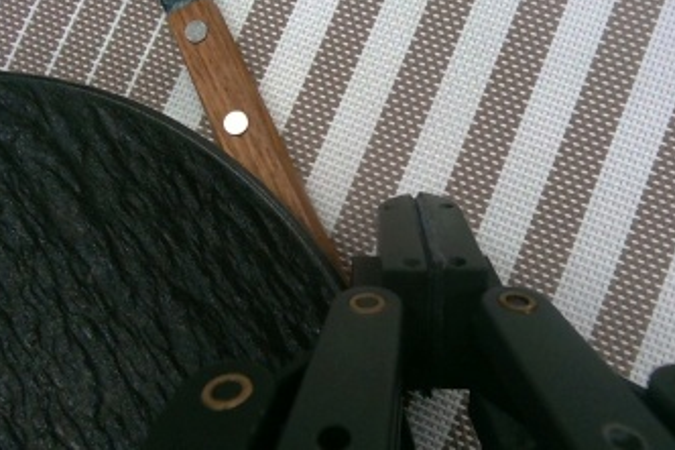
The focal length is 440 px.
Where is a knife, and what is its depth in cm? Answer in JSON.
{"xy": [249, 141], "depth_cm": 10.6}
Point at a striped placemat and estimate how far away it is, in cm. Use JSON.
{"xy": [566, 92], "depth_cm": 11.0}
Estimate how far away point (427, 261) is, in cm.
7.4
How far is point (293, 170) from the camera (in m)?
0.109
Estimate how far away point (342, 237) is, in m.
0.112
